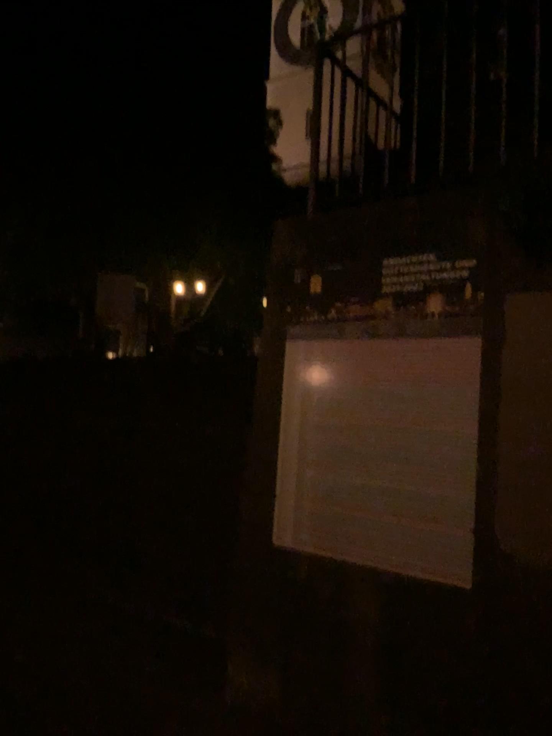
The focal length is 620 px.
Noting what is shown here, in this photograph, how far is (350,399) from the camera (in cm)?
263

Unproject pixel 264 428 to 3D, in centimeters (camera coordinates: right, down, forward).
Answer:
(-5, 32, 291)

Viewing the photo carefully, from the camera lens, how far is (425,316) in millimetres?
2461

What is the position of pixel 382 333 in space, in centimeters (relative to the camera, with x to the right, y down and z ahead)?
(45, -11, 257)

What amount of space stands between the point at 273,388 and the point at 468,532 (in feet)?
3.52

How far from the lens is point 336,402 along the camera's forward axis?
267 cm

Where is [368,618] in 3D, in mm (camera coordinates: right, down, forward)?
(373, 1035, 2480)

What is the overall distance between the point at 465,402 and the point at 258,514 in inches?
44.1

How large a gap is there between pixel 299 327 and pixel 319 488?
0.72m

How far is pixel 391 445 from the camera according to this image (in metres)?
2.50

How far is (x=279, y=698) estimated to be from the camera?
2.72 m

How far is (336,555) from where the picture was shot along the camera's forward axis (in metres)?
2.61

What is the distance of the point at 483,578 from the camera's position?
2.23 metres

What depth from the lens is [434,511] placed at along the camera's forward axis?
2.37 m

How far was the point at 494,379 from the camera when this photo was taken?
2271 millimetres
